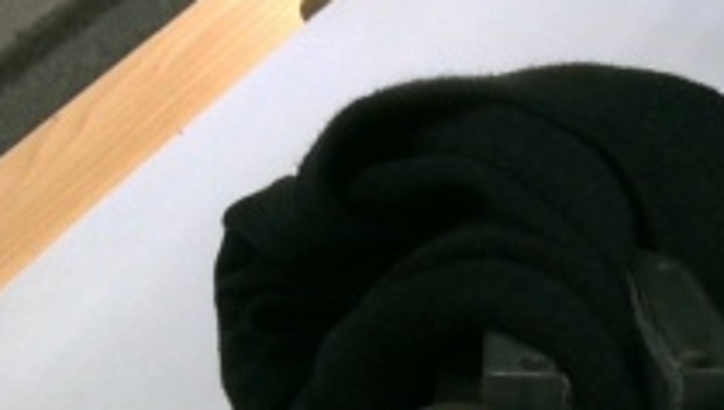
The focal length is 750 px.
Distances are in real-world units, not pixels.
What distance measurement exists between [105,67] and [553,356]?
1.398 m

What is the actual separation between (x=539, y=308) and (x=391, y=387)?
0.025 meters

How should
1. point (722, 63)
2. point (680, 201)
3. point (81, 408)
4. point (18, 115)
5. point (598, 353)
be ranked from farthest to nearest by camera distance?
point (18, 115) → point (722, 63) → point (81, 408) → point (680, 201) → point (598, 353)

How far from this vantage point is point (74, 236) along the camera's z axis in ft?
1.487

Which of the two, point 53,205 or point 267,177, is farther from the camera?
point 53,205

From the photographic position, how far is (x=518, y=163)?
0.113m

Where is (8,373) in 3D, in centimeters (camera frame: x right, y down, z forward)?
(-17.7, 8.8, 41.4)

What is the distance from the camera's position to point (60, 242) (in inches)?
17.81

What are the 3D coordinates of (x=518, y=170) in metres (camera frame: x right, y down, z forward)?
(0.024, -0.005, 0.112)

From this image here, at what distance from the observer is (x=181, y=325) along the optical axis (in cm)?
41.2

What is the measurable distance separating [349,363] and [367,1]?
1.453 ft

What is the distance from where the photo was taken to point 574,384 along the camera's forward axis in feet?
0.269

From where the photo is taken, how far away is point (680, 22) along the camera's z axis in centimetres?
46.4

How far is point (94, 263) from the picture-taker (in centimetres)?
44.1

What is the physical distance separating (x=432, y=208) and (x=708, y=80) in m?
0.386

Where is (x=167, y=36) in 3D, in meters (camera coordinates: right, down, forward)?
(-0.127, -0.113, 0.552)

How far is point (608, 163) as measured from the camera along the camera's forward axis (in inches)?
4.69

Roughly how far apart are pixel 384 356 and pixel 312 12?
471 mm

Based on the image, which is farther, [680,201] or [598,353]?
[680,201]

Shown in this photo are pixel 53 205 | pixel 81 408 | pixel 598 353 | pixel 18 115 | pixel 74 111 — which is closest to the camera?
pixel 598 353

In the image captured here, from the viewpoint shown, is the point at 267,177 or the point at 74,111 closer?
the point at 267,177

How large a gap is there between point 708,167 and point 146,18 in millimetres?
1409

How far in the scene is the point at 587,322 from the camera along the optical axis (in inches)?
3.35
